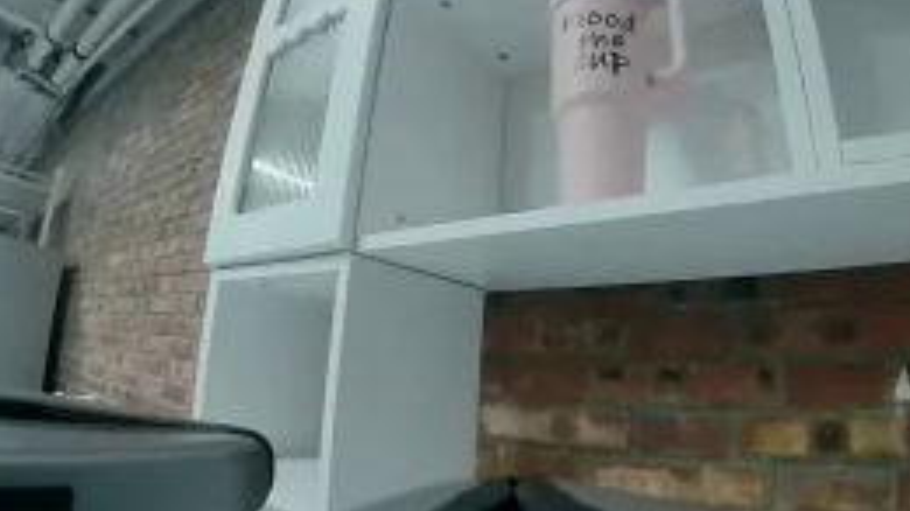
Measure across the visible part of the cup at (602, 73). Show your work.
Physical span: about 10.9 cm
Edge pixels: (551, 73), (677, 73)
Span in pixels = 677 - 551 = 126 px
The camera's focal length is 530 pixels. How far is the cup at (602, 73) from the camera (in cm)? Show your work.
Distance from the camera = focal length * physical span / span in pixels = 530 * 10.9 / 126 = 45.8 cm
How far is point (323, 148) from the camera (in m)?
0.529
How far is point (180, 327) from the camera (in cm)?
126.7
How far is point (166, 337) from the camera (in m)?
1.302
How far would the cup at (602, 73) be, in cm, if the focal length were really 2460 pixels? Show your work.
Distance from the camera = focal length * physical span / span in pixels = 2460 * 10.9 / 126 = 212.8 cm
